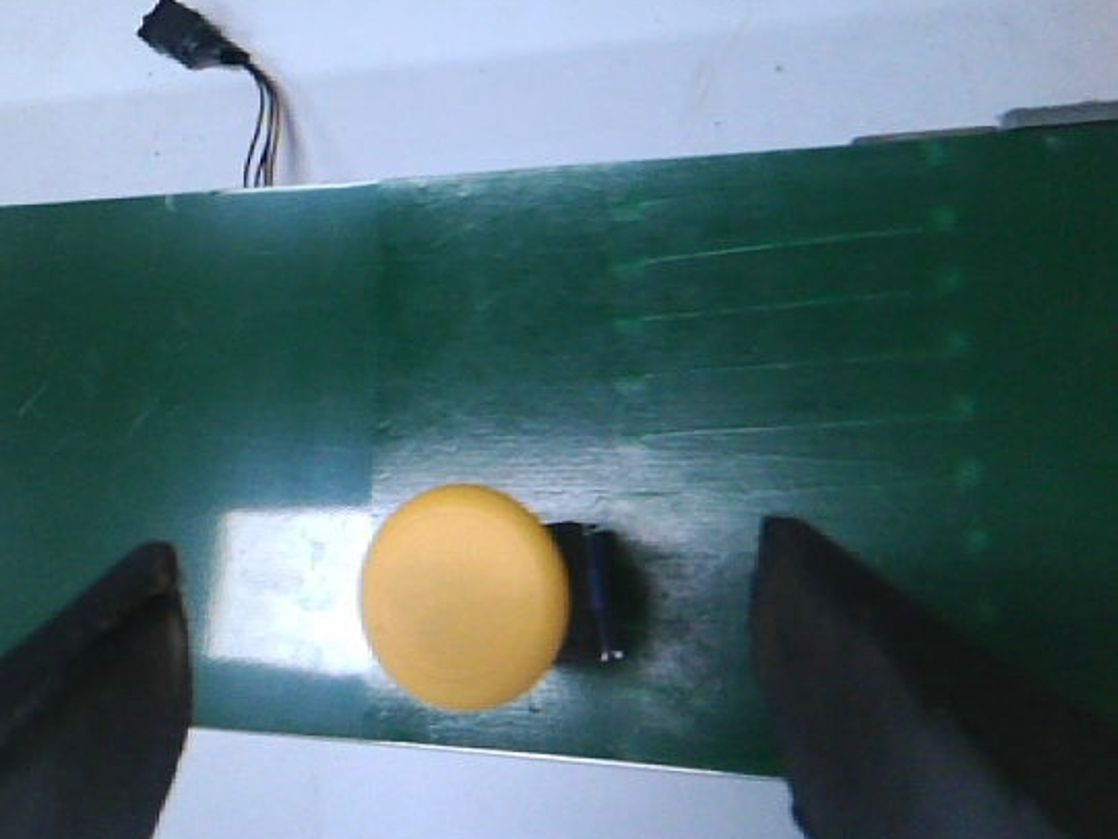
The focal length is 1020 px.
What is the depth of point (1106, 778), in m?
0.065
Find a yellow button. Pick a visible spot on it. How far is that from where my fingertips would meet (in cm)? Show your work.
Where the fingertips would meet: at (482, 608), depth ≈ 11.7 cm
Yellow button: at (466, 579), depth ≈ 18.2 cm
Forward = object depth − fingertip depth = 18.2 − 11.7 = 6.5 cm
Right of the fingertips ≈ -0.1 cm
Down from the fingertips ≈ 1.3 cm
Total distance = √(forward² + right² + down²) = √(6.5² + (-0.1)² + 1.3²) = 6.6 cm
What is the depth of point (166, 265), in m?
0.293
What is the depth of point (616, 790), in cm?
29.2
